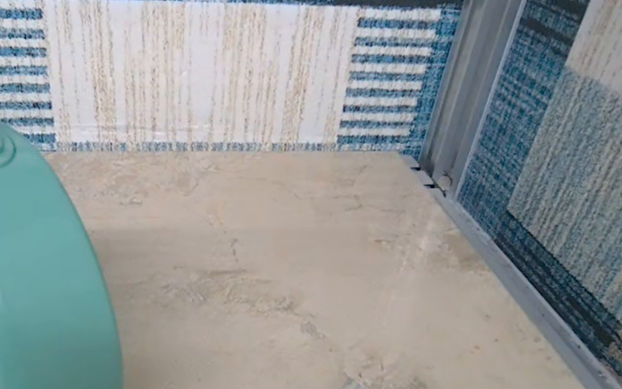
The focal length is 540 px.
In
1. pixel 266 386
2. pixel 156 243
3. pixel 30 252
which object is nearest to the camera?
pixel 30 252

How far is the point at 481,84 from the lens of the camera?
50.5 cm

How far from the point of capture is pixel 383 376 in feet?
0.93

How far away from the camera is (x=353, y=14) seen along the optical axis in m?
0.48

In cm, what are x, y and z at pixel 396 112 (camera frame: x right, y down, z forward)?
(7.2, -6.6, 53.4)

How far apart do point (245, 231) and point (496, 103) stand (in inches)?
9.45

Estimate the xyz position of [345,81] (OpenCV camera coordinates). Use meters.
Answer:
(0.024, -0.090, 0.507)

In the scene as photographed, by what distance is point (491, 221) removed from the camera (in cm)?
48.6

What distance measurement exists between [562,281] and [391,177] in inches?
5.49

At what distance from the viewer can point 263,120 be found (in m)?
0.50

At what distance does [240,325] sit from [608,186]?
0.24 m

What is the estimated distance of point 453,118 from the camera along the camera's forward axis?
52.8cm

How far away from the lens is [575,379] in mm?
310

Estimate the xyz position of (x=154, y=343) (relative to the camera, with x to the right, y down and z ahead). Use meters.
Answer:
(-0.083, 0.073, 0.270)

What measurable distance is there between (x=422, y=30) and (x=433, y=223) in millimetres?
173

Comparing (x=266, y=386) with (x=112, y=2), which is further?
(x=112, y=2)

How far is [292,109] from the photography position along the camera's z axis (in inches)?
19.80

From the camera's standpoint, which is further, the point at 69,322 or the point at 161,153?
the point at 161,153

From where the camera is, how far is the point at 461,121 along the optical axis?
52.1cm

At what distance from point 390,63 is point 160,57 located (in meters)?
0.20

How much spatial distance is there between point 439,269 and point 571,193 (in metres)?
0.10

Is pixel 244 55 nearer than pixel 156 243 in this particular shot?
No

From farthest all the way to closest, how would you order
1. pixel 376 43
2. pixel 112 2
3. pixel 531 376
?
pixel 376 43 → pixel 112 2 → pixel 531 376
